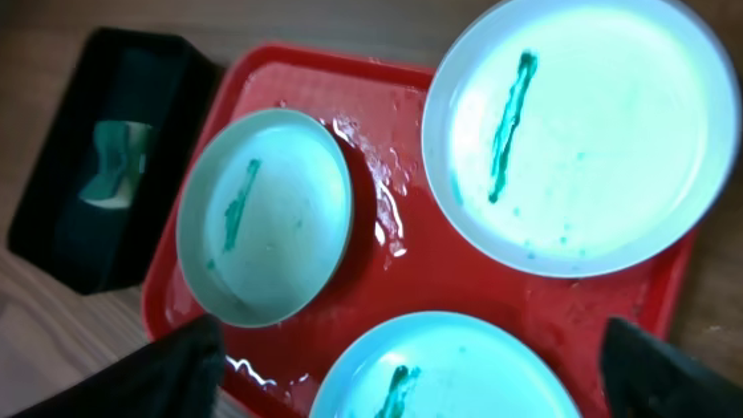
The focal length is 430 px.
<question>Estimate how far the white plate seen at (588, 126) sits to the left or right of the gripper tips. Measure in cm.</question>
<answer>11.4 centimetres right</answer>
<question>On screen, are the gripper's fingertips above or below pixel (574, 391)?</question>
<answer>above</answer>
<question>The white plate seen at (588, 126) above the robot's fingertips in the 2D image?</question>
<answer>yes</answer>
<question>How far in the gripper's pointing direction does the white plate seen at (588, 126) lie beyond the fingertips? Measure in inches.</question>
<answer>7.7 inches</answer>
